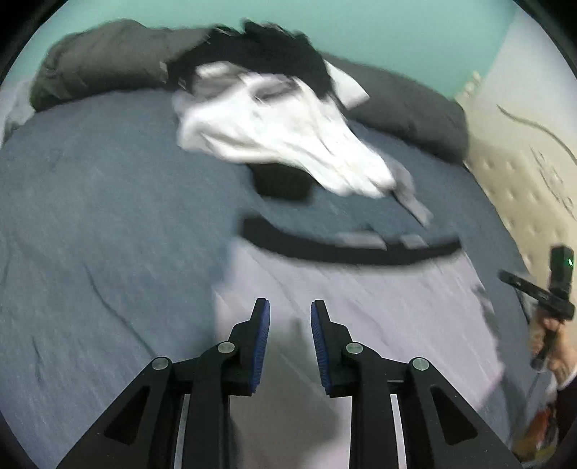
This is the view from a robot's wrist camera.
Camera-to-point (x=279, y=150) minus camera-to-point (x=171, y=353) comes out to 17.6 cm.
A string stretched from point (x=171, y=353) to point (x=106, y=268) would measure 11.9 cm.
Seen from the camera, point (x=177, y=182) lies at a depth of 27.8 cm.
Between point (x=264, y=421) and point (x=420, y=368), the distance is 13.8 cm.
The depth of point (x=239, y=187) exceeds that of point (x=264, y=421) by 17.2 cm.
